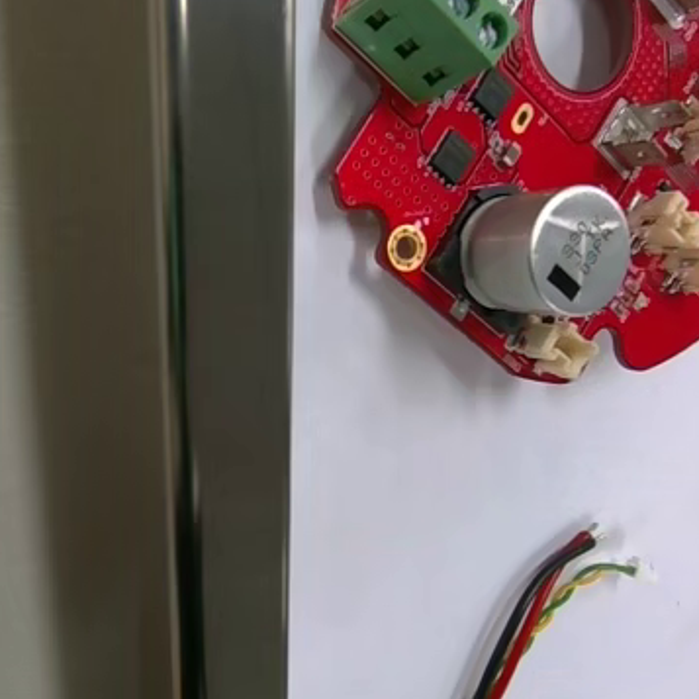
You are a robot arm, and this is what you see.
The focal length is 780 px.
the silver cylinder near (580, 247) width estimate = 0.8 in
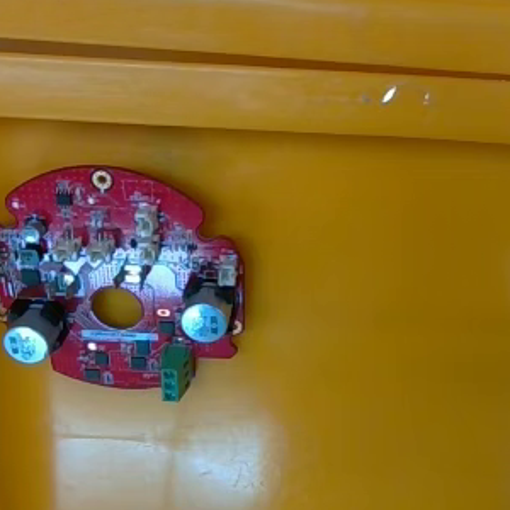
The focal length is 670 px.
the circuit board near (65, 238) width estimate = 3.5 in
